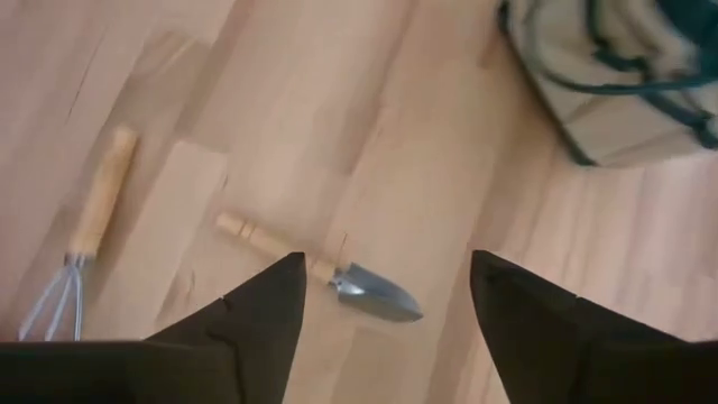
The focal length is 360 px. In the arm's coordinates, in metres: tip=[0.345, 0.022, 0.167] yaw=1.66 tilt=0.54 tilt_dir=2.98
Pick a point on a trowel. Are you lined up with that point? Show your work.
Trowel: pixel (367, 292)
Where the gripper would land: (336, 264)
Offset right in the image ≈ 0.024 m
Offset up in the image ≈ -0.021 m
Image right, in the arm's axes = (cos(yaw), sin(yaw)) = (cos(1.66), sin(1.66)) = (-0.089, 0.996)
Image up, in the arm's axes = (-sin(yaw), cos(yaw)) = (-0.996, -0.089)
Move = offset right · image right + offset up · image up = 0.024 · (-0.089, 0.996) + (-0.021) · (-0.996, -0.089) = (0.019, 0.026) m
New position = tip + move = (0.345, 0.022) + (0.019, 0.026) = (0.364, 0.048) m
Distance to move = √(0.019² + 0.026²) = 0.032 m
Lined up (within 0.02 m)? 0.032 ≥ 0.02, so no
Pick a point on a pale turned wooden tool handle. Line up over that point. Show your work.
Pale turned wooden tool handle: pixel (238, 226)
Where the gripper would land: (336, 264)
Offset right in the image ≈ -0.074 m
Offset up in the image ≈ 0.028 m
Image right, in the arm's axes = (cos(yaw), sin(yaw)) = (cos(1.66), sin(1.66)) = (-0.089, 0.996)
Image up, in the arm's axes = (-sin(yaw), cos(yaw)) = (-0.996, -0.089)
Move = offset right · image right + offset up · image up = -0.074 · (-0.089, 0.996) + 0.028 · (-0.996, -0.089) = (-0.021, -0.076) m
New position = tip + move = (0.345, 0.022) + (-0.021, -0.076) = (0.324, -0.054) m
Distance to move = √((-0.021)² + (-0.076)²) = 0.079 m
Lined up before moving (within 0.02 m)? 0.079 ≥ 0.02, so no
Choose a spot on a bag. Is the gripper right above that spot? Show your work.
Bag: pixel (619, 55)
Where the gripper would land: (336, 264)
Offset right in the image ≈ 0.170 m
Offset up in the image ≈ 0.131 m
Image right, in the arm's axes = (cos(yaw), sin(yaw)) = (cos(1.66), sin(1.66)) = (-0.089, 0.996)
Image up, in the arm's axes = (-sin(yaw), cos(yaw)) = (-0.996, -0.089)
Move = offset right · image right + offset up · image up = 0.170 · (-0.089, 0.996) + 0.131 · (-0.996, -0.089) = (-0.146, 0.158) m
New position = tip + move = (0.345, 0.022) + (-0.146, 0.158) = (0.199, 0.180) m
Distance to move = √((-0.146)² + 0.158²) = 0.215 m
Lined up (within 0.02 m)? 0.215 ≥ 0.02, so no
